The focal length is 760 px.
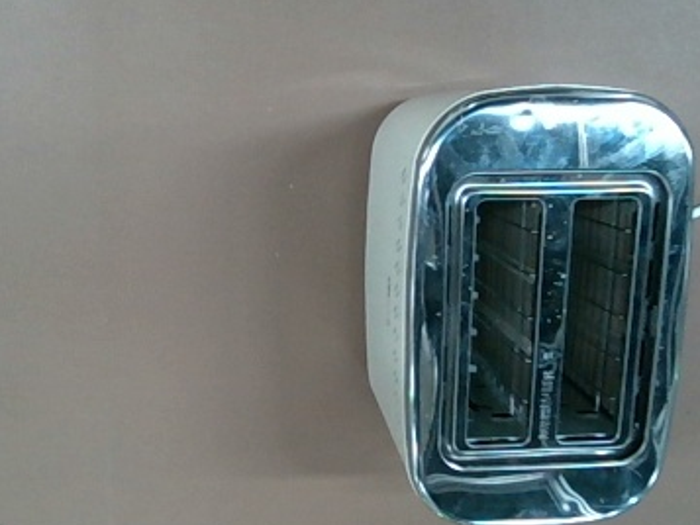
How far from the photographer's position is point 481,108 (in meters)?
0.39

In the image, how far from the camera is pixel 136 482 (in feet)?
1.96

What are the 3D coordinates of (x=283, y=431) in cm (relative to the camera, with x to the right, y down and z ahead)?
(-5.4, 13.6, 60.4)

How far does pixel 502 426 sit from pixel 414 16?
0.968ft

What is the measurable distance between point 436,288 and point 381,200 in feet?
0.35

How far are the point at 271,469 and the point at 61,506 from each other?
173mm

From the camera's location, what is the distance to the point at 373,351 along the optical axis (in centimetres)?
54.8

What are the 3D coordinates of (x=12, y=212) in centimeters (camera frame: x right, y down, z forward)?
(-25.0, -3.7, 54.2)

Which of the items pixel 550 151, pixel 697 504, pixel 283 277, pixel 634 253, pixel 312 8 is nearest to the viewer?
pixel 550 151

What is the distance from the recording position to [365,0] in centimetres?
54.6

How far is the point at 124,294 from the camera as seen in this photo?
0.57m

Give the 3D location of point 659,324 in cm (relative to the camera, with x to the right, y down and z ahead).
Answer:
(16.8, 3.4, 42.8)

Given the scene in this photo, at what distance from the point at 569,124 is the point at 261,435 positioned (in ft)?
1.13

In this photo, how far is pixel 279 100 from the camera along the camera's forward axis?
0.55 meters

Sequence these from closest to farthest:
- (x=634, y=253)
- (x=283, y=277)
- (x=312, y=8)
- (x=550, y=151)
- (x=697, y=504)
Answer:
1. (x=550, y=151)
2. (x=634, y=253)
3. (x=312, y=8)
4. (x=283, y=277)
5. (x=697, y=504)

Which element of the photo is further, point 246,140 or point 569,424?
point 246,140

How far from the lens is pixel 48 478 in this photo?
0.59 metres

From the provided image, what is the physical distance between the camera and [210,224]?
0.56 m

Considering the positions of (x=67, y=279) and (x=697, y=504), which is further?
(x=697, y=504)

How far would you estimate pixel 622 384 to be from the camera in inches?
17.37

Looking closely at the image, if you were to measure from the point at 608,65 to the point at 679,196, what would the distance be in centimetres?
20.0

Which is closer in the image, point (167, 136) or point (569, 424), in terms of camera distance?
point (569, 424)

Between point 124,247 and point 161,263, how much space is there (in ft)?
0.10
